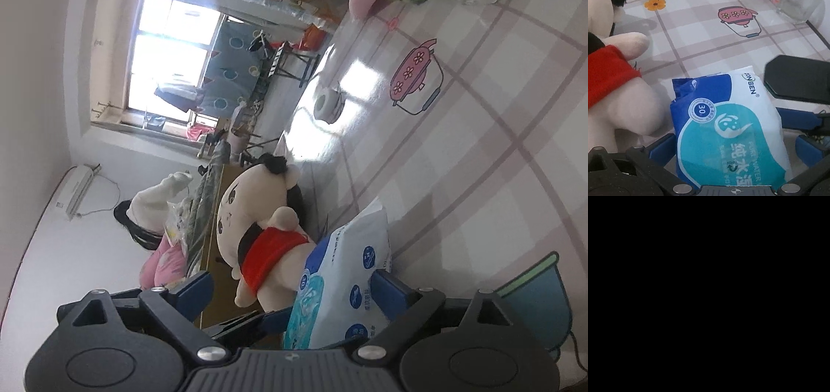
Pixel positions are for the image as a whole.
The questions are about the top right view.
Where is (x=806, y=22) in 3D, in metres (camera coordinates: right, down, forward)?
(0.181, -0.146, 0.292)

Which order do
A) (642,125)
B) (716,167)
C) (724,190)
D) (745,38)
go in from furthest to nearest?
(745,38) → (642,125) → (716,167) → (724,190)

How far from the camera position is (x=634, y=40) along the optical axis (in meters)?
0.138

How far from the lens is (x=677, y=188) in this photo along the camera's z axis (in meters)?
0.065

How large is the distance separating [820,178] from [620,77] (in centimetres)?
14.2

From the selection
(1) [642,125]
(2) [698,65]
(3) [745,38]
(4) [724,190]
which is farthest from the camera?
(3) [745,38]

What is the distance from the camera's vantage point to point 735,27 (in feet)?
0.815

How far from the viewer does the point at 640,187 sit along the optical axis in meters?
0.063

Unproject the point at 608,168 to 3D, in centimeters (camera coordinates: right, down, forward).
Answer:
(-4.9, 3.3, 7.3)

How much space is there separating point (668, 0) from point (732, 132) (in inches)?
9.46

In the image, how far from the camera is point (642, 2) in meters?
0.246

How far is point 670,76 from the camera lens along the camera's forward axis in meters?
0.197

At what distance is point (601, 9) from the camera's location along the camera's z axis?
0.436 ft

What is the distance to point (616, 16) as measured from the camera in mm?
172

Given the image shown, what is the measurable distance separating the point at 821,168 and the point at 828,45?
29.3 centimetres

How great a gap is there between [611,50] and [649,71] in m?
0.068

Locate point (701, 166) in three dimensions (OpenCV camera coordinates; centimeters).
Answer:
(-0.6, 3.9, 10.2)

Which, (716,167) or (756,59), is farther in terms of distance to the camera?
(756,59)

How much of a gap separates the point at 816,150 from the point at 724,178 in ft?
0.181

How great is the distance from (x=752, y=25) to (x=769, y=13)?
0.055 m

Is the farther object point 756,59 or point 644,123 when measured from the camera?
point 756,59

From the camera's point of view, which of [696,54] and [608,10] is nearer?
[608,10]

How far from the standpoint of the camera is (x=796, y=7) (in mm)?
256
